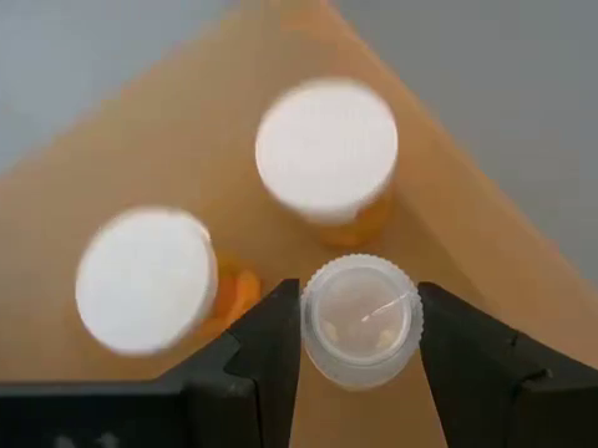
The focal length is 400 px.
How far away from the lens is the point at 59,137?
237mm

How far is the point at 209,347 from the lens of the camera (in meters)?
0.07

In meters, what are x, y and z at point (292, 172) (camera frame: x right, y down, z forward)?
(-0.002, -0.016, 0.129)

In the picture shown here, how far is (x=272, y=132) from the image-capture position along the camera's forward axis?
13.3cm

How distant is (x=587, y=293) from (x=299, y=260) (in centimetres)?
12.4

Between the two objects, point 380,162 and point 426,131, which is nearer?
point 380,162

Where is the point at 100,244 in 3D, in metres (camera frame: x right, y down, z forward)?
(-0.066, 0.007, 0.138)

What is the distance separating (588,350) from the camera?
154 mm

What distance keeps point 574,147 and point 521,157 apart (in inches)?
0.94

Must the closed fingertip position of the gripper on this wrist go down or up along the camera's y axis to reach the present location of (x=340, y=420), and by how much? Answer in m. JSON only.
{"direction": "down", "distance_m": 0.062}

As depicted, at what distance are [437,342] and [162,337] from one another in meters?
0.08

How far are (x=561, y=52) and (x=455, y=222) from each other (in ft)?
0.33

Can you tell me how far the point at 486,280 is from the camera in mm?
169

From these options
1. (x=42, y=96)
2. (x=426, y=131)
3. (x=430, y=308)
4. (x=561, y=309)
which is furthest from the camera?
(x=42, y=96)

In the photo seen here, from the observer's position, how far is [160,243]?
134mm

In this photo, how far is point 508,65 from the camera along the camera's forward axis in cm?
19.1

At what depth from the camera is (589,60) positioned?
7.21 inches

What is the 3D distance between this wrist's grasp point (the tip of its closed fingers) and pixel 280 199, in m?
0.04

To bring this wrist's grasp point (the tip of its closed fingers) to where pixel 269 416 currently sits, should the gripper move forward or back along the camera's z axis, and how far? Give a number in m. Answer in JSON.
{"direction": "back", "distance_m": 0.041}

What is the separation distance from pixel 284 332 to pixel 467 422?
3.8 cm

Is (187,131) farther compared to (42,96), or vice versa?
(42,96)

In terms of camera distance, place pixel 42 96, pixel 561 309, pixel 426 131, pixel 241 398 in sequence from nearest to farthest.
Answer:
pixel 241 398 → pixel 561 309 → pixel 426 131 → pixel 42 96

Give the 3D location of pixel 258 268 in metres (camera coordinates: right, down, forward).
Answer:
(-0.019, 0.021, 0.192)

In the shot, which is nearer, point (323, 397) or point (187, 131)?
point (323, 397)

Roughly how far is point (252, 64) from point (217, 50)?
0.02m

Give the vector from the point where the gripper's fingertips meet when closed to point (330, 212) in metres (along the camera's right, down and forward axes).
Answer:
(-0.007, -0.024, 0.017)

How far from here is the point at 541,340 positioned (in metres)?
0.16
